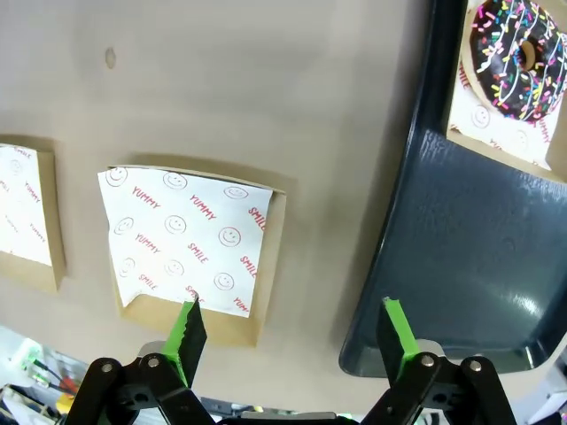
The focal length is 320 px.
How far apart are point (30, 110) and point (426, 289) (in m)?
0.398

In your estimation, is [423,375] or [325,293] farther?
[325,293]

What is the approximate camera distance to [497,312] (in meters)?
0.276

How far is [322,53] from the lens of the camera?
20.1cm

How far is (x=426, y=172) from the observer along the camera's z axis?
0.734 ft

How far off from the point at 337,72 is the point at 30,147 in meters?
0.278

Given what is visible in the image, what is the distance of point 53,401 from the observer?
1.761ft

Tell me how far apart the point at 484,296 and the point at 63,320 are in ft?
1.530

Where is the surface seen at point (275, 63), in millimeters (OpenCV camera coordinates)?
(-7, -109, 205)

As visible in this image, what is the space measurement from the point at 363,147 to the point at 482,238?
135mm

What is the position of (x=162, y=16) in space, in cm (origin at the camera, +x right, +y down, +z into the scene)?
(-9.0, -15.0, 19.1)

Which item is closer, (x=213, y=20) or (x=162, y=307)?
(x=213, y=20)

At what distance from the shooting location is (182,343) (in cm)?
10.6

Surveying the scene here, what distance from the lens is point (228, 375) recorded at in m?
0.323

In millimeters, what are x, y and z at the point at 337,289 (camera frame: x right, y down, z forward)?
(45, 60, 272)

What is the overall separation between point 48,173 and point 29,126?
0.180 feet

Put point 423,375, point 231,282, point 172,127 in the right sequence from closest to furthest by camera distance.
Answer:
point 423,375
point 172,127
point 231,282

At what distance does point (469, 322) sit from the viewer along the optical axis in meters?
0.281

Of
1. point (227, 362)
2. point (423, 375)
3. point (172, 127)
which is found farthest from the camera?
point (227, 362)

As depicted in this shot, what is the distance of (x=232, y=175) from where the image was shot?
23.8cm

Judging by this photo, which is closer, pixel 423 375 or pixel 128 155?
pixel 423 375

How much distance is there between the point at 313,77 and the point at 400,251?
0.497 ft

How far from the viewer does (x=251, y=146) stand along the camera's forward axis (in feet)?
0.750
